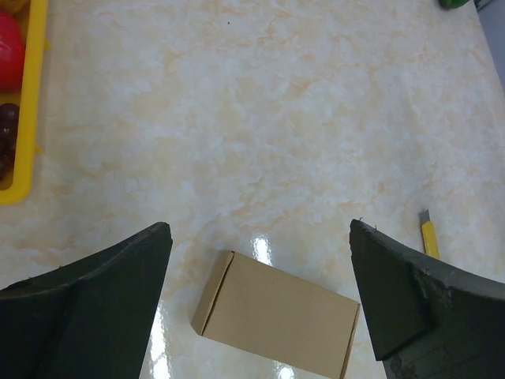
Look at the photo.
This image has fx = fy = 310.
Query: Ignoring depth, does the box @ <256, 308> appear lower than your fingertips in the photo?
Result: Yes.
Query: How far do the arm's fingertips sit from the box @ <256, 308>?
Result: My estimate: 8 inches.
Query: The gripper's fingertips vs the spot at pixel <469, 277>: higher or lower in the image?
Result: The gripper's fingertips are higher in the image.
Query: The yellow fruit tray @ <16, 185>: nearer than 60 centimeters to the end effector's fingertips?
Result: Yes
